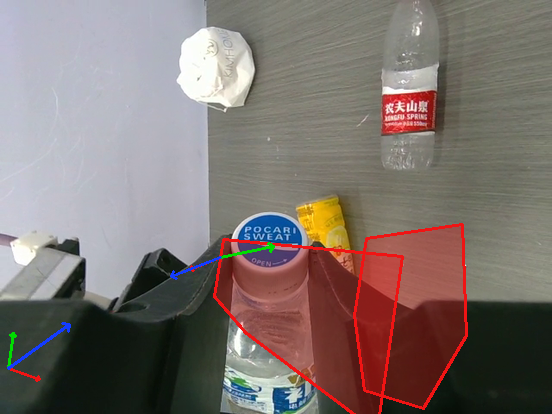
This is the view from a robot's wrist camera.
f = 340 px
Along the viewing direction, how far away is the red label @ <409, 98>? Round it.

Around 38 centimeters.

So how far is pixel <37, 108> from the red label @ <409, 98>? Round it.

Estimated: 66 centimeters.

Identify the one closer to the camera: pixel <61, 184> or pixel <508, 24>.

Pixel <508, 24> sits closer.

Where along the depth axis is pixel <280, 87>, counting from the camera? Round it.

Around 61 centimeters.

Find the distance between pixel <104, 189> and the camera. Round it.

The depth is 73 centimeters.

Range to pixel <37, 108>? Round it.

Maybe 63 centimeters.

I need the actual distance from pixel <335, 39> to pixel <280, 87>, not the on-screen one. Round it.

I'd say 14 centimeters.

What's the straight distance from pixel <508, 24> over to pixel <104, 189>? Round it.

Straight line: 74 centimeters.

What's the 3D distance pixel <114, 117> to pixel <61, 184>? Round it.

Straight line: 18 centimeters.

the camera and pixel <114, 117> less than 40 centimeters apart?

nope

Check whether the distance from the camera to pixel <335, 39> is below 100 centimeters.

yep

